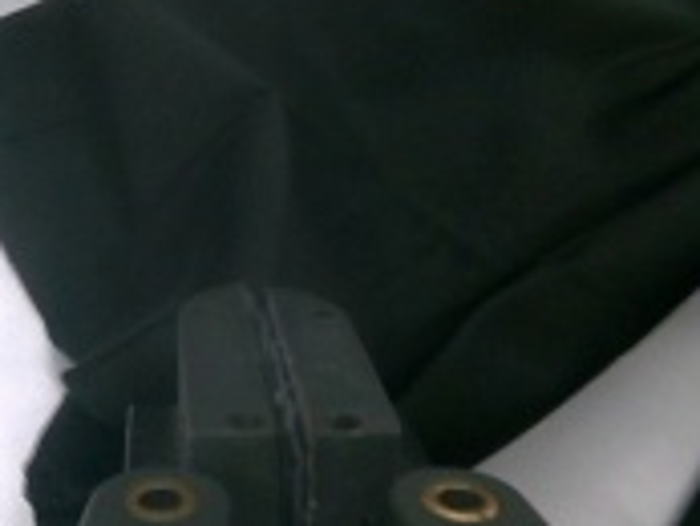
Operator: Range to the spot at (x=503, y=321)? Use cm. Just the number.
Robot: 16.2
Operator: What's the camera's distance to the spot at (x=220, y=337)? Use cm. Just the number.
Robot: 9.4
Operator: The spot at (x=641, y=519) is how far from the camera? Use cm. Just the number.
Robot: 15.4
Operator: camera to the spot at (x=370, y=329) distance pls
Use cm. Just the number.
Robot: 16.3
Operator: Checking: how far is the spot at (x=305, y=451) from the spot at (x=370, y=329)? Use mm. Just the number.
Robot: 84
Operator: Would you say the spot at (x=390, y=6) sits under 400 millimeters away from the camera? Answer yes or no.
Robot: Yes
